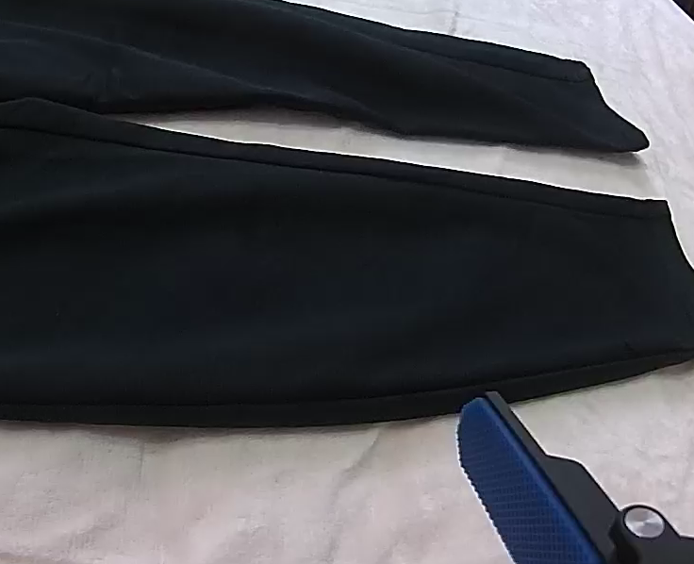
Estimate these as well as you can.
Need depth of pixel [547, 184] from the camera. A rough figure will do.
39 centimetres
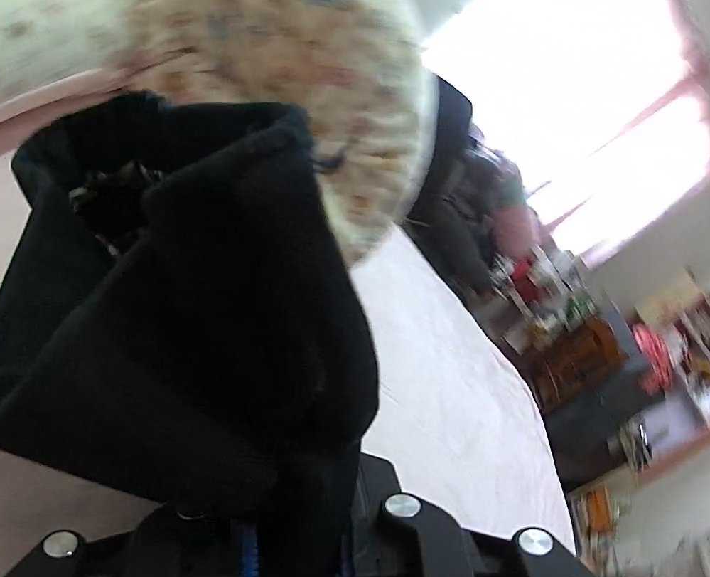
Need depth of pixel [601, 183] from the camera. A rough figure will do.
228 centimetres
